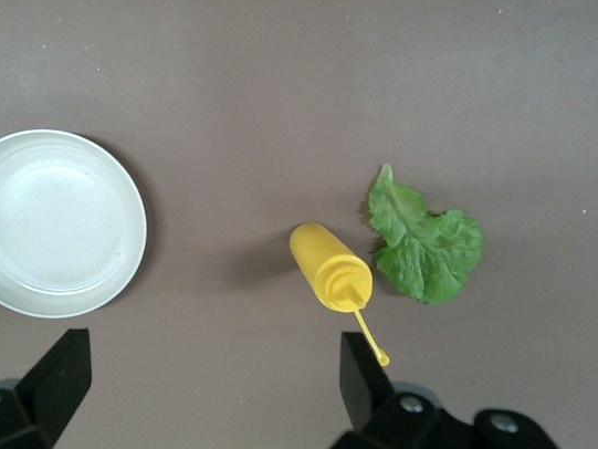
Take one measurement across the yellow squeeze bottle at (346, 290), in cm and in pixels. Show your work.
Real span ≈ 4.5 cm
Edges: (329, 308), (370, 268)
Span in the image = sqrt((370 - 329)^2 + (308 - 268)^2) = 57 px
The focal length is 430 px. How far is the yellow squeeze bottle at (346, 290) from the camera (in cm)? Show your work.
Distance from the camera = focal length * real span / span in the image = 430 * 4.5 / 57 = 33.9 cm
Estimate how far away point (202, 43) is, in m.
0.444
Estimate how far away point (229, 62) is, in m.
0.448
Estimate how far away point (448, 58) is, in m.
0.458
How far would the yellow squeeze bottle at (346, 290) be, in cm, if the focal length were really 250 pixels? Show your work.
Distance from the camera = focal length * real span / span in the image = 250 * 4.5 / 57 = 19.7 cm
